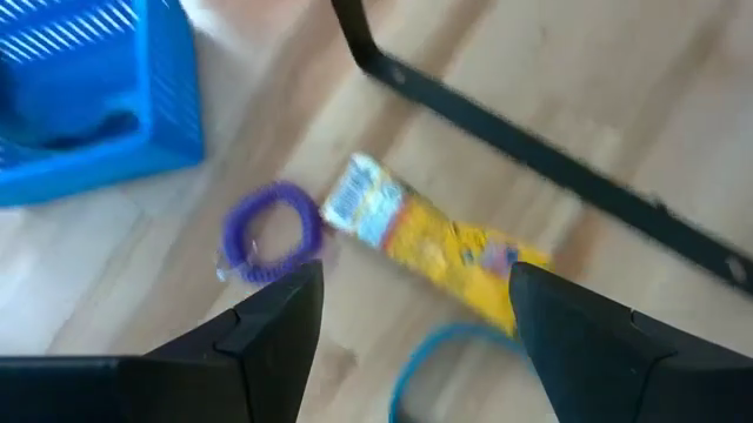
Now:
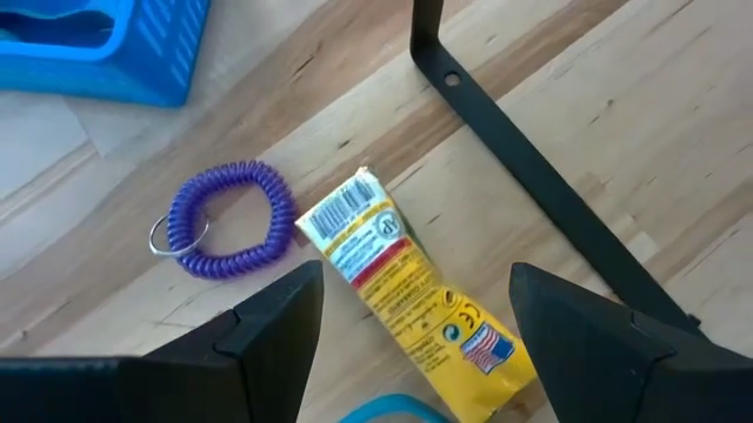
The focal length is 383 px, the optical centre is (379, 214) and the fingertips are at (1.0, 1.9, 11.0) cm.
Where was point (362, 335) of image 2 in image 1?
[402, 288]
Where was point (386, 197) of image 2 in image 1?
[382, 171]
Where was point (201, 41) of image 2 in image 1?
[200, 104]
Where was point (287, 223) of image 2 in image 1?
[315, 222]
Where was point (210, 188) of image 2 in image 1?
[246, 215]
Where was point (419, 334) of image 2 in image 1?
[445, 268]
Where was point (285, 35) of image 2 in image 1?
[264, 76]
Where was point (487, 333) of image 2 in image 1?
[496, 247]
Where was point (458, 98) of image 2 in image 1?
[409, 88]
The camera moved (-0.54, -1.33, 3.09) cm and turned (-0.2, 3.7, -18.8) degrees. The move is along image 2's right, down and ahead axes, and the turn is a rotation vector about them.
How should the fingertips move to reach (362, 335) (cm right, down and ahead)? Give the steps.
Same point in image 1: (402, 288)
Lens distortion: small
With the camera's turn undone = (402, 288) rotated by (0.2, -3.7, 18.8) degrees = (353, 286)
Shift in y = 286 − 335 = -49 px
Pixels from centre = 286 − 214 = 72 px
Depth = (focal length × move down − pixels from centre × move ahead) / shift = (383 × (-1.33) − 72 × 3.09) / (-49) = (-509.39 − 222.48) / (-49) = -731.87 / (-49) = 14.9 cm
Right of the camera = (x − centre x) × depth / focal length = (362 − 379) × 14.9 / 383 = -0.7 cm
Down from the camera = (y − centre y) × depth / focal length = (335 − 214) × 14.9 / 383 = 4.7 cm
Offset = (right, down, depth) − fingertips = (-0.7, 4.7, 14.9) − (1.0, 1.9, 11.0) = (-1.7, 2.8, 3.9) cm
Between the fingers? no
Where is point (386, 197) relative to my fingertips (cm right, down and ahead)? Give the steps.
Same point in image 1: (382, 171)
Lens distortion: small
With the camera's turn undone = (382, 171) rotated by (0.2, -3.7, 18.8) degrees = (372, 169)
Shift in y = 169 − 197 = -28 px
Pixels from centre = 169 − 214 = -45 px
Depth = (focal length × move down − pixels from centre × move ahead) / shift = (383 × (-1.33) − (-45) × 3.09) / (-28) = (-509.39 − (-139.05)) / (-28) = -370.34 / (-28) = 13.2 cm
Right of the camera = (x − centre x) × depth / focal length = (386 − 379) × 13.2 / 383 = 0.2 cm
Down from the camera = (y − centre y) × depth / focal length = (197 − 214) × 13.2 / 383 = -0.6 cm
Offset = (right, down, depth) − fingertips = (0.2, -0.6, 13.2) − (1.0, 1.9, 11.0) = (-0.8, -2.5, 2.2) cm
Between the fingers? no
